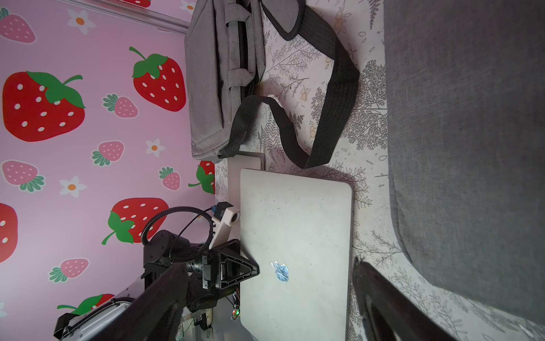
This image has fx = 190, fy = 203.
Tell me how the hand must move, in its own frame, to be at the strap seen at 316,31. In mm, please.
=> right by 64, up by 127, forward by 254
